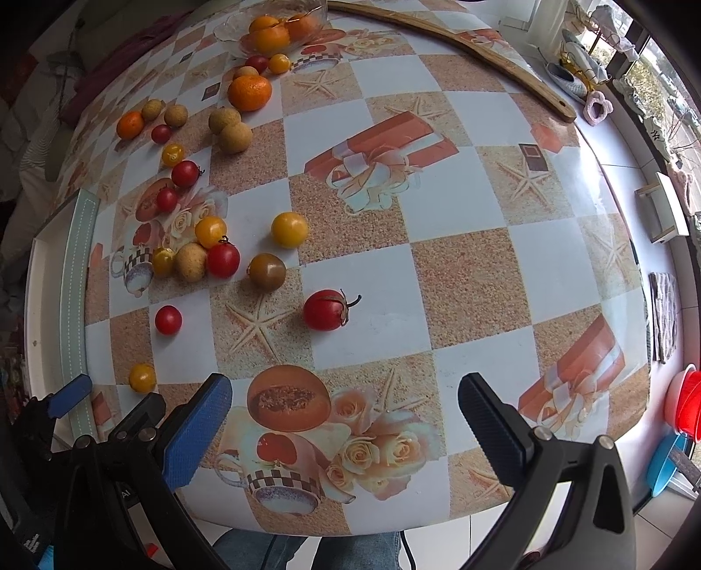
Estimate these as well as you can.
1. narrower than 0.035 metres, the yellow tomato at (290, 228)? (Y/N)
Y
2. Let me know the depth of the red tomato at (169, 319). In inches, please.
6.0 inches or so.
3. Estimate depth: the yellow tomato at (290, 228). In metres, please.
I'd estimate 0.145 metres.
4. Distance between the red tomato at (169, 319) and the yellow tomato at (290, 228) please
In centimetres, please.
My estimate is 10.1 centimetres.
